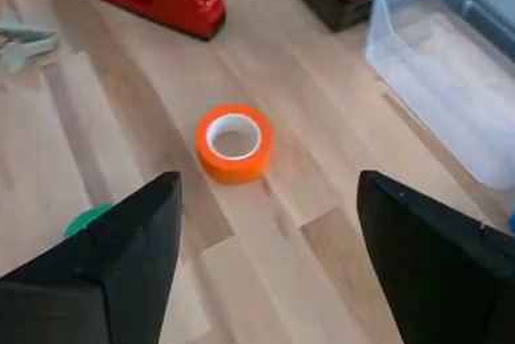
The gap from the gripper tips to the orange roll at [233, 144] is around 26.0cm.
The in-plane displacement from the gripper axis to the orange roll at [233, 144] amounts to 1.3cm to the left and 9.9cm down.
